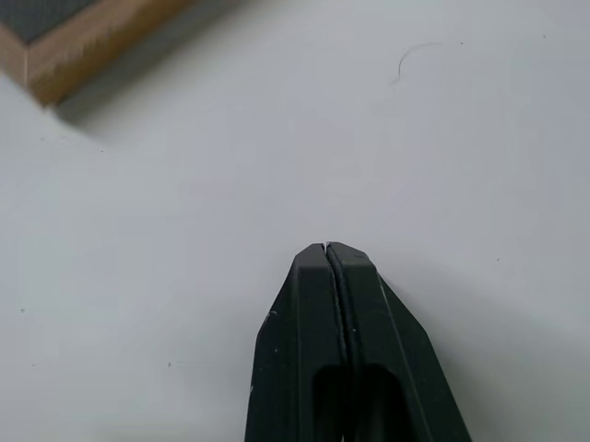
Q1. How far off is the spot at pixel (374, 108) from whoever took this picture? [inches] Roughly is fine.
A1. The spot at pixel (374, 108) appears at a camera distance of 5 inches.

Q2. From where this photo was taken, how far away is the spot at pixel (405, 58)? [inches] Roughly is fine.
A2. The camera is separated from the spot at pixel (405, 58) by 5 inches.

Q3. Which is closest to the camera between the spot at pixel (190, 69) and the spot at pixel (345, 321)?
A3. Of the spot at pixel (190, 69) and the spot at pixel (345, 321), the shallower in depth is the spot at pixel (345, 321).

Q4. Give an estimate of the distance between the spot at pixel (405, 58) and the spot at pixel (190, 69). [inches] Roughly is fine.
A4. In the real scene, the spot at pixel (405, 58) and the spot at pixel (190, 69) are separated by 3 inches, point to point.

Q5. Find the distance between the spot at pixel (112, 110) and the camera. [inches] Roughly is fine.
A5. Looking through the camera, the spot at pixel (112, 110) is about 5 inches away.

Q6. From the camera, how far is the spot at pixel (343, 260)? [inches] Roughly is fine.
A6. Judging by eye, the spot at pixel (343, 260) is 3 inches from the camera.

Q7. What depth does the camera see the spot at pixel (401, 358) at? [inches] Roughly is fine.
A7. The distance between the lens and the spot at pixel (401, 358) is 2 inches.

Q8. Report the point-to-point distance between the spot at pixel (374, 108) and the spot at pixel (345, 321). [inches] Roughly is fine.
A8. The spot at pixel (345, 321) lies at a distance from the spot at pixel (374, 108) of about 3 inches.

